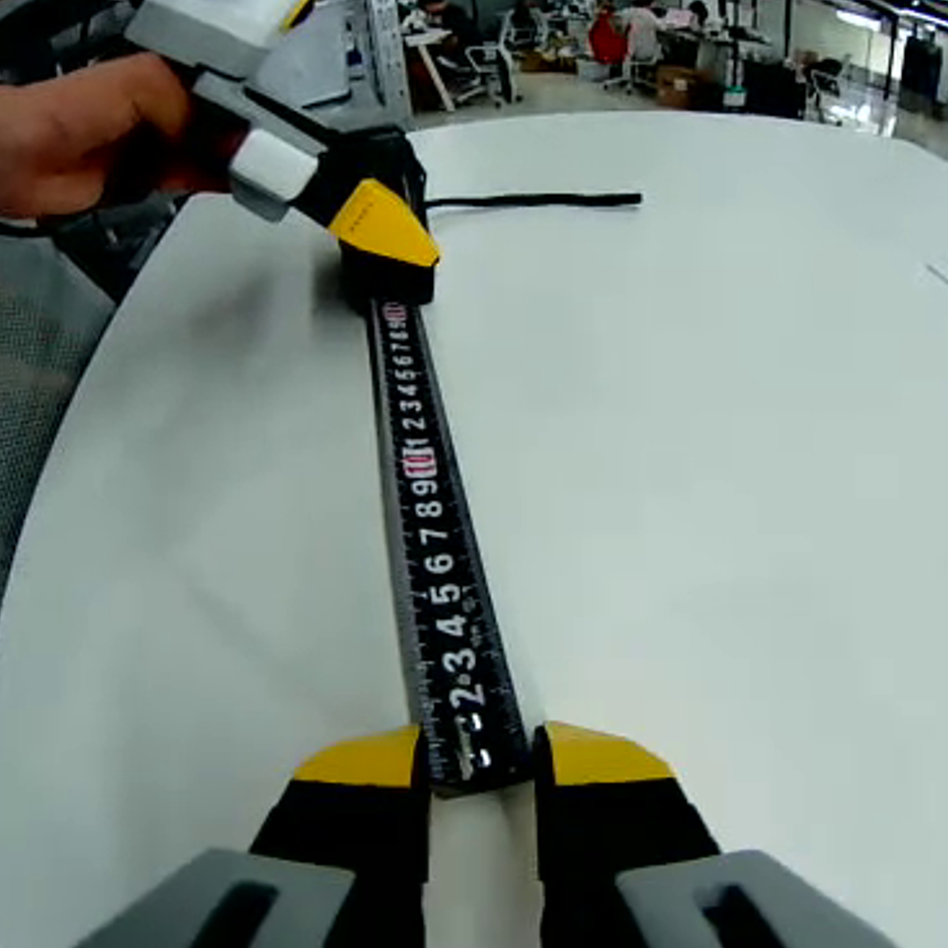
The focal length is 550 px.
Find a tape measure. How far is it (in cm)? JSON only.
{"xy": [461, 685], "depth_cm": 12.4}
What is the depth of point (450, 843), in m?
0.112
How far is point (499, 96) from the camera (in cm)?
383.7
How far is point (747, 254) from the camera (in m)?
0.290
